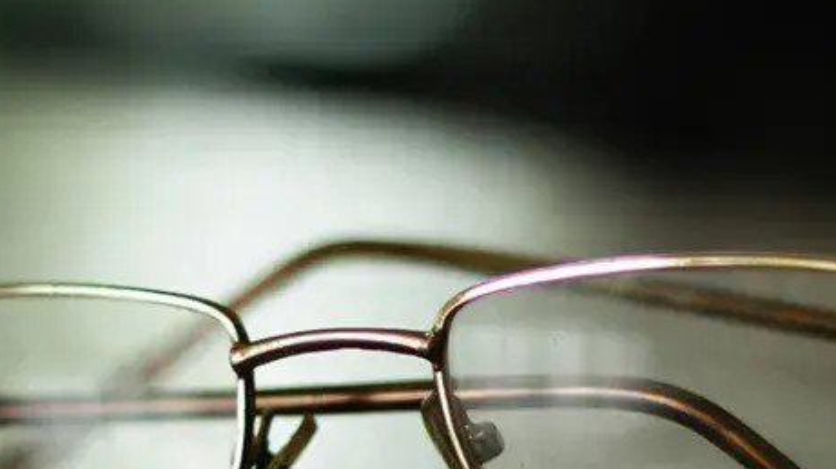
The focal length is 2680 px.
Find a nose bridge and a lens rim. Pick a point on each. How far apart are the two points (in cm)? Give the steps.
Nose bridge: at (330, 344), depth ≈ 22.6 cm
Lens rim: at (729, 259), depth ≈ 22.5 cm
Difference in the image plane ≈ 3.4 cm
Depth difference = 22.6 - 22.5 = 0.1 cm
Total distance = √(difference in the image plane² + depth difference²) = √(3.4² + 0.1²) = 3.4 cm
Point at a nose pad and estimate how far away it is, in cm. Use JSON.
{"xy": [477, 451], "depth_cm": 22.6}
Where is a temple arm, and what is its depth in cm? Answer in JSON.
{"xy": [626, 290], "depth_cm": 24.7}
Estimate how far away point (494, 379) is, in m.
0.230
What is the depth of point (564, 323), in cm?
23.8
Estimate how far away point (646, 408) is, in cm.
22.4
